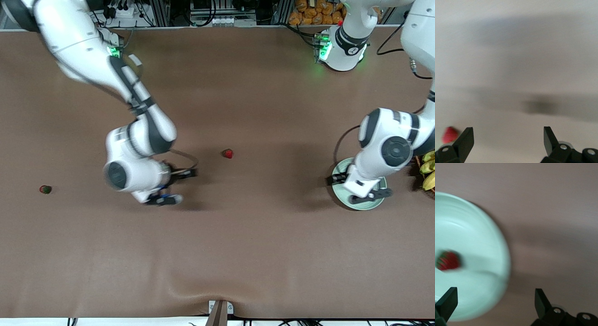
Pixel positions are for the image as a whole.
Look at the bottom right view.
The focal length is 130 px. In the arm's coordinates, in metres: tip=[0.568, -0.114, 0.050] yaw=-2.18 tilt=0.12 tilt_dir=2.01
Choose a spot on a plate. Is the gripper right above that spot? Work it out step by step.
Plate: pixel (473, 241)
Going straight down, the gripper lands at: (499, 282)
Gap right in the image ≈ -0.038 m
Gap up in the image ≈ 0.062 m
Image right, in the arm's axes = (cos(yaw), sin(yaw)) = (cos(-2.18), sin(-2.18)) = (-0.572, -0.820)
Image up, in the arm's axes = (-sin(yaw), cos(yaw)) = (0.820, -0.572)
Move = gap right * image right + gap up * image up = -0.038 * (-0.572, -0.820) + 0.062 * (0.820, -0.572) = (0.073, -0.004) m
Target = tip + move = (0.568, -0.114) + (0.073, -0.004) = (0.641, -0.118) m
Distance to move = sqrt(0.073^2 + (-0.004)^2) = 0.073 m
Lined up (within 0.02 m)? 0.073 >= 0.02, so no
